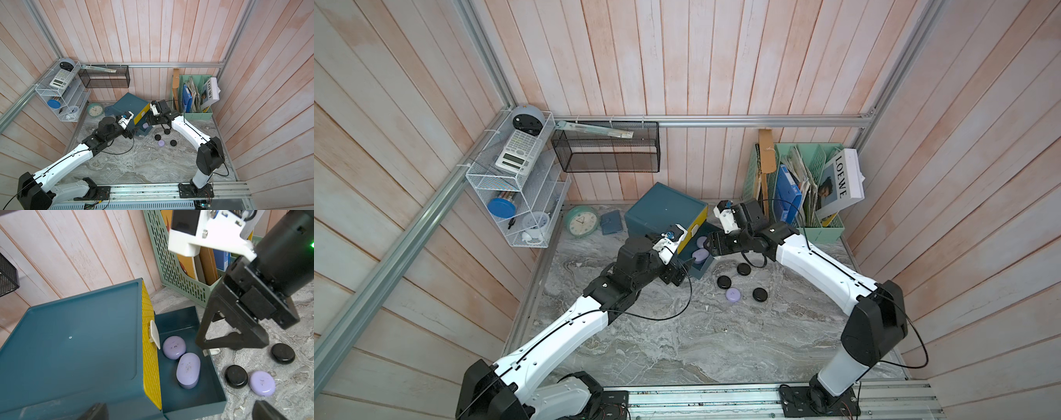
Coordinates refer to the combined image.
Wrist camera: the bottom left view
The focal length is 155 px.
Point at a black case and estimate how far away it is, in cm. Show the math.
Position in the image: (236, 376)
Edge pixels: (226, 382), (245, 371)
Span in the image = √((245 - 226)² + (382 - 371)²) = 22 px
Actual span ≈ 4.7 cm
Distance = focal length · actual span / span in the image = 155 · 4.7 / 22 = 33.1 cm
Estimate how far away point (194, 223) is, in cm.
13.4
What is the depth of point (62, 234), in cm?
38.5
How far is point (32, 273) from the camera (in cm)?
37.8
